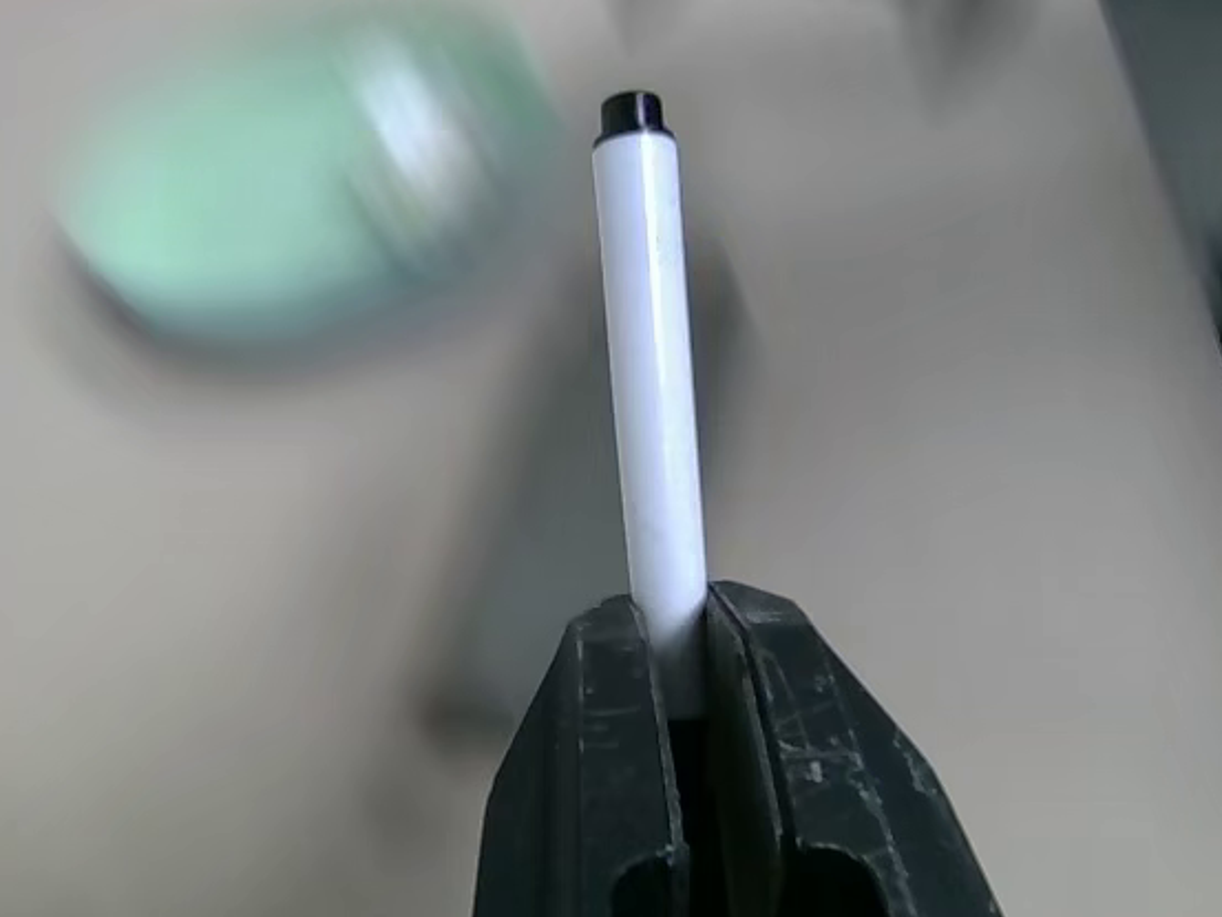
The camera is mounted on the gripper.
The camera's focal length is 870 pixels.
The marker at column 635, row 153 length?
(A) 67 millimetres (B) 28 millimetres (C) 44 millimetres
A
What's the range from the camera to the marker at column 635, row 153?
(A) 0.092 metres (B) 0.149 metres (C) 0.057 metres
A
